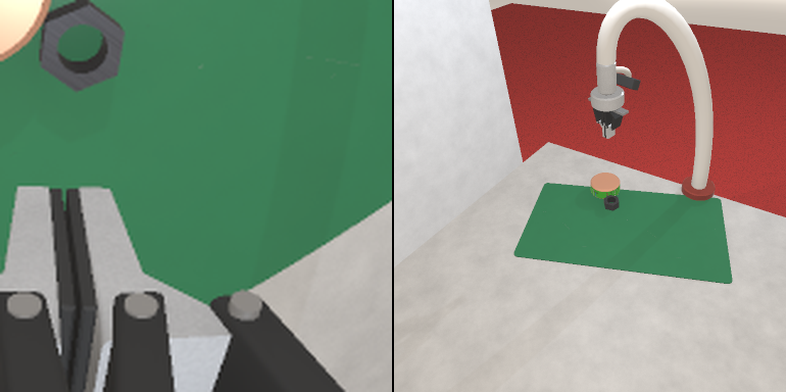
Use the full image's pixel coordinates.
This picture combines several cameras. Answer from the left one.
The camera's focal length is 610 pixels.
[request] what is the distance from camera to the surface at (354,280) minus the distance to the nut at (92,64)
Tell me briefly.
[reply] 145 mm farther.
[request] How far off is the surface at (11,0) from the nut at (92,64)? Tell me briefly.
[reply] 60 mm or so.
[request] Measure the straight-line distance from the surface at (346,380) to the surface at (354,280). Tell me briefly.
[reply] roughly 115 mm
